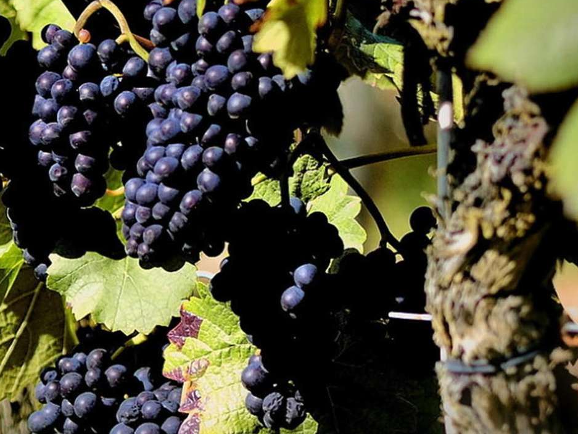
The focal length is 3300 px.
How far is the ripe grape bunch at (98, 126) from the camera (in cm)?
187.4
